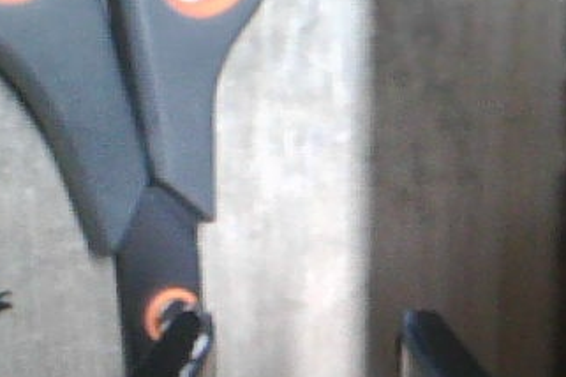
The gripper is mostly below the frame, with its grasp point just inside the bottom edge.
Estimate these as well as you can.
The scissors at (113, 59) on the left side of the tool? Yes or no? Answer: Yes.
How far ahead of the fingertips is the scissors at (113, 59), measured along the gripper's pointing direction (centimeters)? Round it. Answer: 5 centimeters forward.
